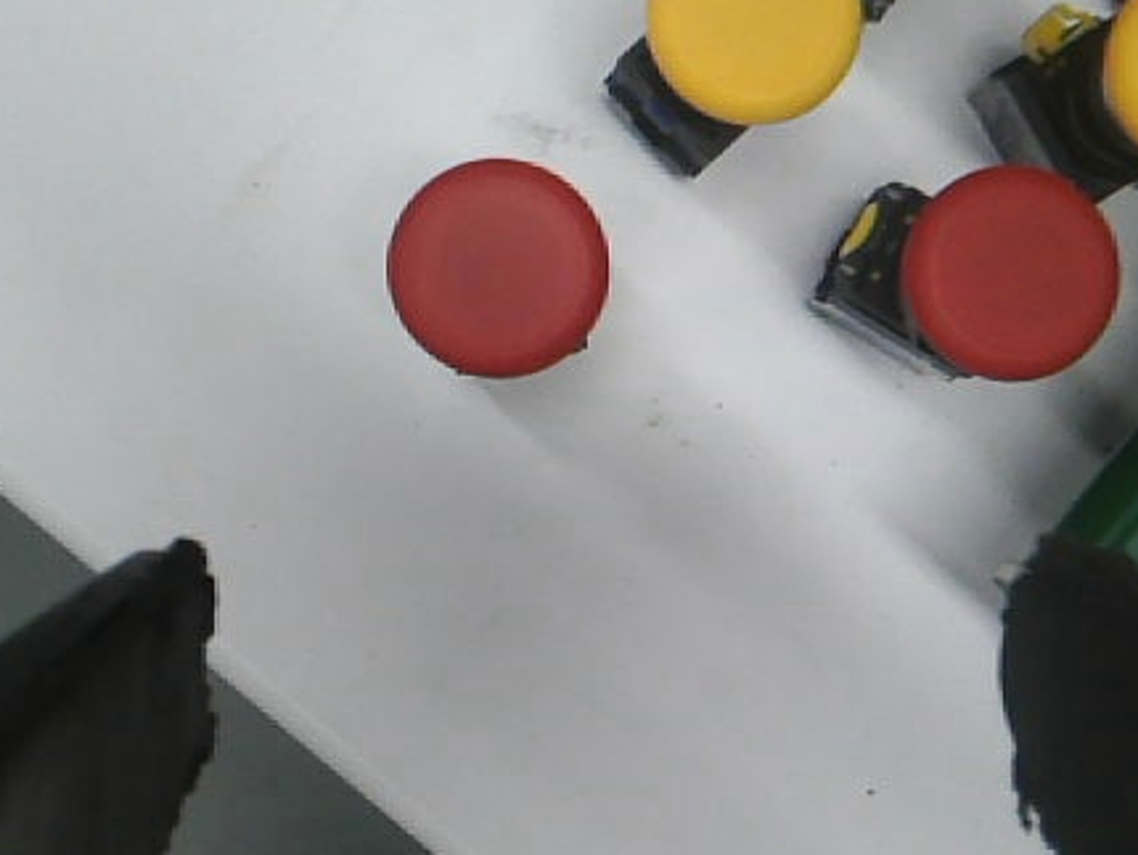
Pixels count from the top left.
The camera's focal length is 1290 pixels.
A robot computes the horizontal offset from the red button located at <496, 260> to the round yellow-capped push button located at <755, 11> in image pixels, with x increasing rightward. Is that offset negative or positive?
positive
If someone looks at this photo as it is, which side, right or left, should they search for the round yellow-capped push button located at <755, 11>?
right
